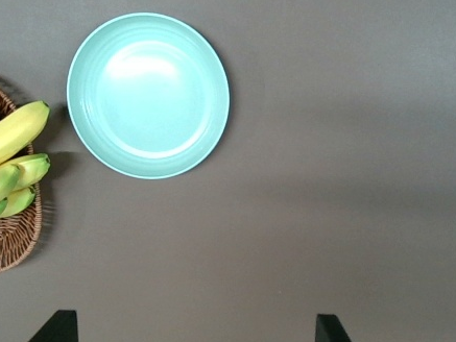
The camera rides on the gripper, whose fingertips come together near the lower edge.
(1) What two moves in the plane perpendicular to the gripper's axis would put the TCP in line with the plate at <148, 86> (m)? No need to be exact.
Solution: left: 0.08 and up: 0.15
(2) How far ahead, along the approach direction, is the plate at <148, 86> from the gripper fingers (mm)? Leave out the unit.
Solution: 354
